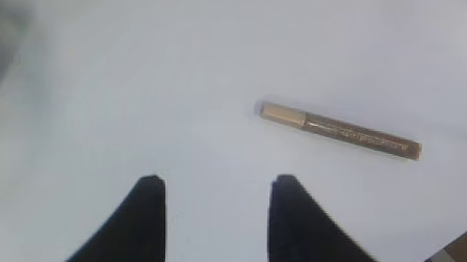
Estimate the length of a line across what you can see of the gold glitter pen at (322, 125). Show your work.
Physical size ≈ 12.9 cm
Endpoints: (260, 109), (420, 152)
Size in the image = √((420 - 260)² + (152 - 109)²) = 166 px
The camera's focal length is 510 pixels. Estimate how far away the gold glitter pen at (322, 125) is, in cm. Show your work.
Distance = focal length × physical size / size in the image = 510 × 12.9 / 166 = 39.6 cm
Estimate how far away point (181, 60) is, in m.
0.380
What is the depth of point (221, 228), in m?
0.383
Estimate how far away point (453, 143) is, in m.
0.409
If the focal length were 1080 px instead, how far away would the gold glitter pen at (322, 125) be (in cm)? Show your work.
Distance = focal length × physical size / size in the image = 1080 × 12.9 / 166 = 83.9 cm
